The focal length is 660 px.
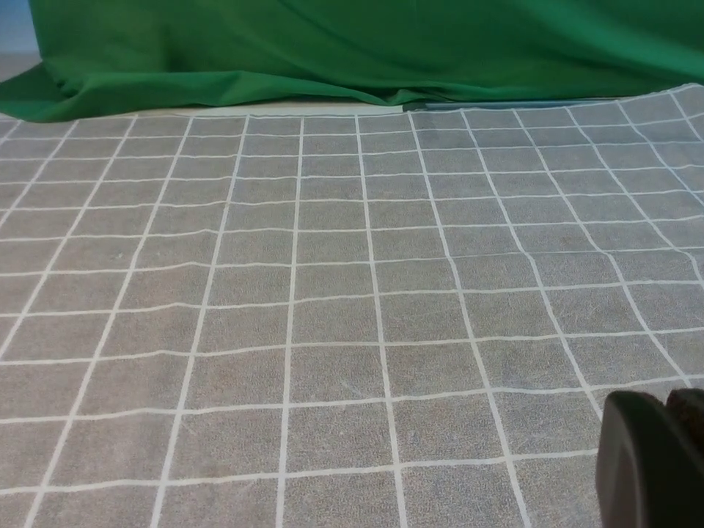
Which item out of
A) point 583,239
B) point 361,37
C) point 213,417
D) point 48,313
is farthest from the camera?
point 361,37

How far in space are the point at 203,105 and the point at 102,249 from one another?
23.6 cm

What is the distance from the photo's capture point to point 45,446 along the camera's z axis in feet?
0.972

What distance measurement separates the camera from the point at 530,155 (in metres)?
0.526

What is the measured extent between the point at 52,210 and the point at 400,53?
1.047 ft

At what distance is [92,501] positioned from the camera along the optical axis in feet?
0.894

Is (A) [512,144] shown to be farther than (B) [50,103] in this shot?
No

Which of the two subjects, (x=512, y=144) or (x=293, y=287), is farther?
(x=512, y=144)

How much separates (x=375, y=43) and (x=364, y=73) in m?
0.029

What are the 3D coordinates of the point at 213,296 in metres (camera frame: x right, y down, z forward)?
(-0.079, 0.019, 0.383)

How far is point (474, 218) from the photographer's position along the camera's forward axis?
44.9cm

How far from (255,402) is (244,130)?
32.0 cm

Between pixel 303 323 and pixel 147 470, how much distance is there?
11.1 cm

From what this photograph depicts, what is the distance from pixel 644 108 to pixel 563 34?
0.099m

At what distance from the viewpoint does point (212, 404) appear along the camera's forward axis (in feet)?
1.030

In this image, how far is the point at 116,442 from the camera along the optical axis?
29.7 centimetres

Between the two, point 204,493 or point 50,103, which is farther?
point 50,103

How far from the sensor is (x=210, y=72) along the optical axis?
605mm

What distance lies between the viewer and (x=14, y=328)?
14.32 inches

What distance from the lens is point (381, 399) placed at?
313 millimetres

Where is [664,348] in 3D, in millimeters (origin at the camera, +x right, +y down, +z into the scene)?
(162, 44, 334)

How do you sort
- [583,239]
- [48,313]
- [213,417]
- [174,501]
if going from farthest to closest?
[583,239]
[48,313]
[213,417]
[174,501]

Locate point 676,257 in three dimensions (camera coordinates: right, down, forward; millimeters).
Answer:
(202, -4, 400)
